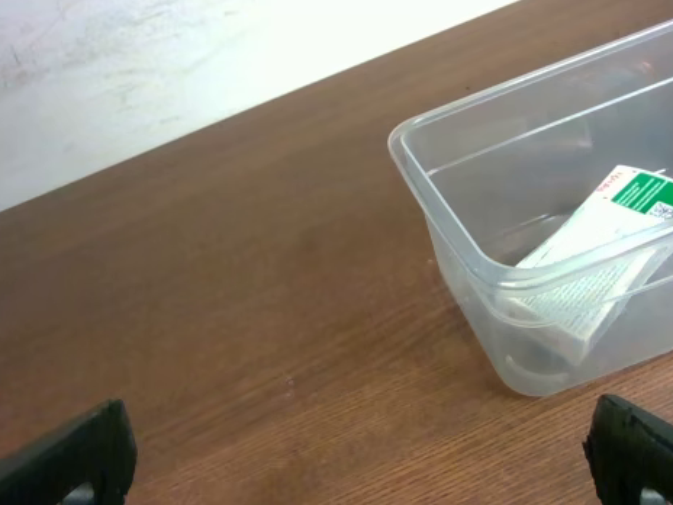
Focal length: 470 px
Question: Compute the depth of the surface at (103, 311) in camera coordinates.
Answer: Around 37.4 centimetres

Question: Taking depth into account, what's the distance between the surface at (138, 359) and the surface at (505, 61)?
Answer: Around 44.0 centimetres

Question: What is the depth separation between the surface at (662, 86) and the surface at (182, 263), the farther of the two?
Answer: Around 12.6 centimetres

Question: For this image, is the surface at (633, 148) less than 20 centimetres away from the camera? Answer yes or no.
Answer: No

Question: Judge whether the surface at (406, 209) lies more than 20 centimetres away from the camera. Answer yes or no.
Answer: Yes

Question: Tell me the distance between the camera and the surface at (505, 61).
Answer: Around 48.0 centimetres

